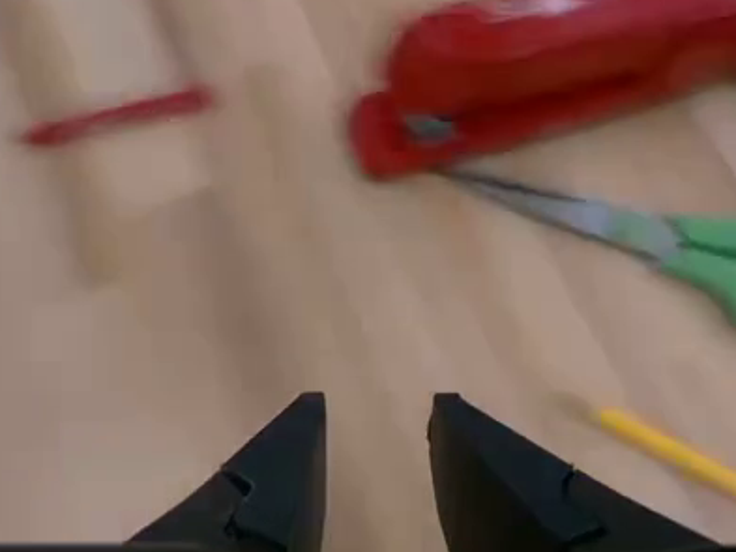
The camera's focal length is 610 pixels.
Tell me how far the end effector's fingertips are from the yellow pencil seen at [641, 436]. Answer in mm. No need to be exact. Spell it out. One hundred sixty-two millimetres
